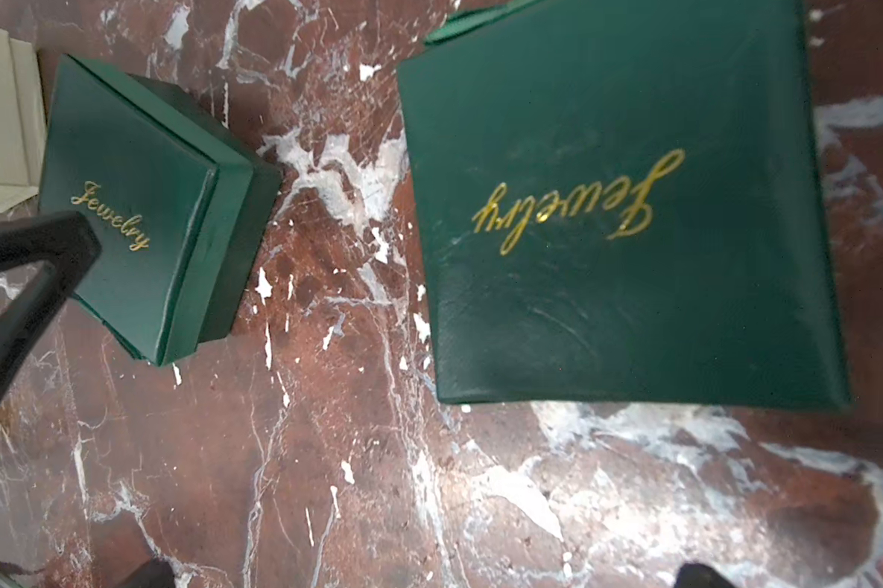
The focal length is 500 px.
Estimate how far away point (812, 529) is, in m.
0.12
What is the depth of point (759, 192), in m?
0.09
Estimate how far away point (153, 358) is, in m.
0.20
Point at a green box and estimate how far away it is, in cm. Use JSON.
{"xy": [176, 193], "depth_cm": 18.4}
